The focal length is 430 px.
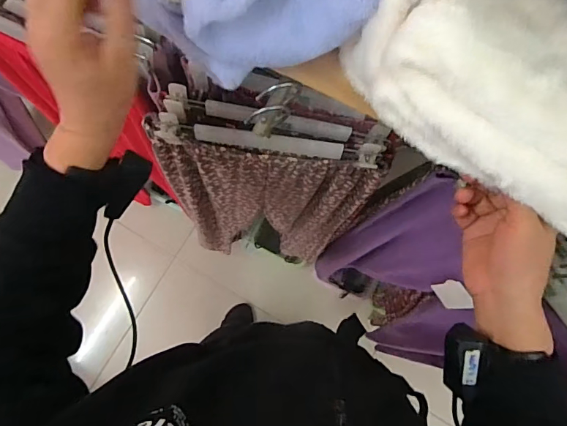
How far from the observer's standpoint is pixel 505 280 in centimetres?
41.5

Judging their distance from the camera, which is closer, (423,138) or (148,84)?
(423,138)

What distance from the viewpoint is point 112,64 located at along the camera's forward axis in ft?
1.142

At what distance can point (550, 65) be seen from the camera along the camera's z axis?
0.359 m

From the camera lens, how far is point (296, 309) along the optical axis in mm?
1592

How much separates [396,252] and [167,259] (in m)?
0.819

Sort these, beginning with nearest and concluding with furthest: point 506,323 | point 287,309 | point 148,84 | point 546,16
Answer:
point 546,16
point 506,323
point 148,84
point 287,309

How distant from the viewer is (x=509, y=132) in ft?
1.221

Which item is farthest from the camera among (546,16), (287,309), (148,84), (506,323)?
(287,309)

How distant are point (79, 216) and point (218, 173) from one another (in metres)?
0.325

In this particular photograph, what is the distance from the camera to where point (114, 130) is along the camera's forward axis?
0.379 m

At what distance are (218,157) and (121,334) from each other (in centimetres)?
122.9

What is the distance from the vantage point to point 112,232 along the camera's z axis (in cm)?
146.0

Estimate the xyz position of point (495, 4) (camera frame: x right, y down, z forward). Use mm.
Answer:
(173, -171, 355)

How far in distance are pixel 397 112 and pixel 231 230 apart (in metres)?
0.778

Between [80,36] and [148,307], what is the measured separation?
4.418 feet

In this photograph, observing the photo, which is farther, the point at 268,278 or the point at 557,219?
the point at 268,278

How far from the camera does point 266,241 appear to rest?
5.013 feet

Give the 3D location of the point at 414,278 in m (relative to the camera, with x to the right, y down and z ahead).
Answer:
(0.350, 0.175, 1.183)

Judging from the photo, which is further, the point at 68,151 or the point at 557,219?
the point at 557,219

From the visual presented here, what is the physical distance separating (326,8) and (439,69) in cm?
12.3

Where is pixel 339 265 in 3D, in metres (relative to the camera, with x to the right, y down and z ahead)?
(0.171, 0.162, 1.357)

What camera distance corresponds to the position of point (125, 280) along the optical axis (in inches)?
59.49
